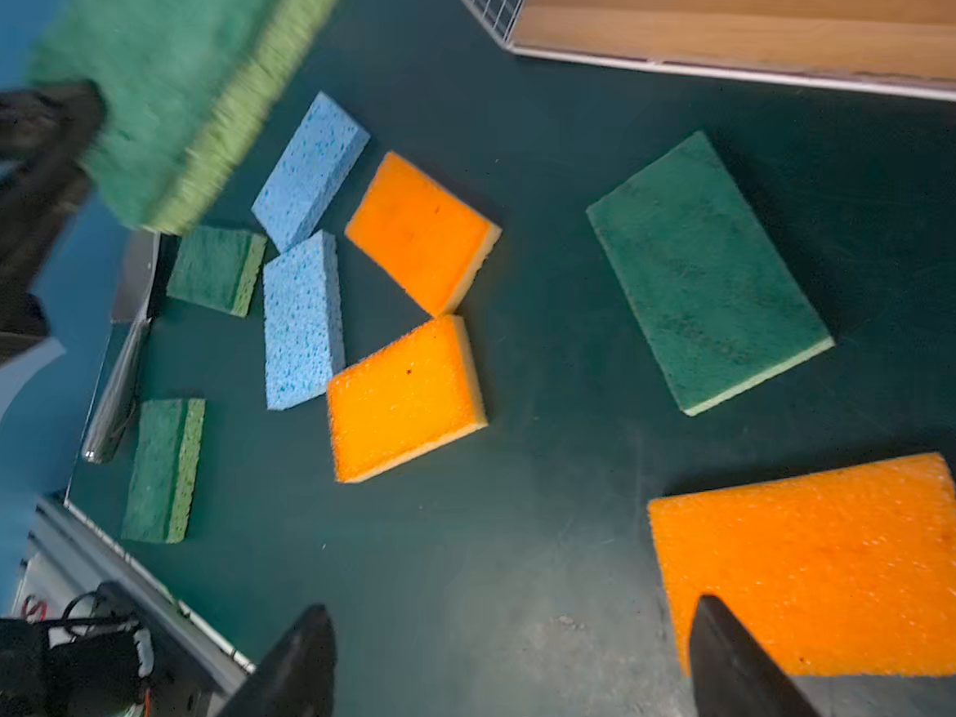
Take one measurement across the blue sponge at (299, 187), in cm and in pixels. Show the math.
Physical size ≈ 12.1 cm
Opposite edges: (270, 236), (345, 112)
Apparent size = sqrt((345 - 270)^2 + (236 - 112)^2) = 145 px
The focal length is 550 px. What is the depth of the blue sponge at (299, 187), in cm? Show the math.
Distance = focal length * physical size / apparent size = 550 * 12.1 / 145 = 45.9 cm
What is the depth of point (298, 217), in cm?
47.1
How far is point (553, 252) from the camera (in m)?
0.340
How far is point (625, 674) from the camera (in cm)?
26.8
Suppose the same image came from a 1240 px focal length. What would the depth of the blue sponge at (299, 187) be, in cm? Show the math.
Distance = focal length * physical size / apparent size = 1240 * 12.1 / 145 = 103.5 cm
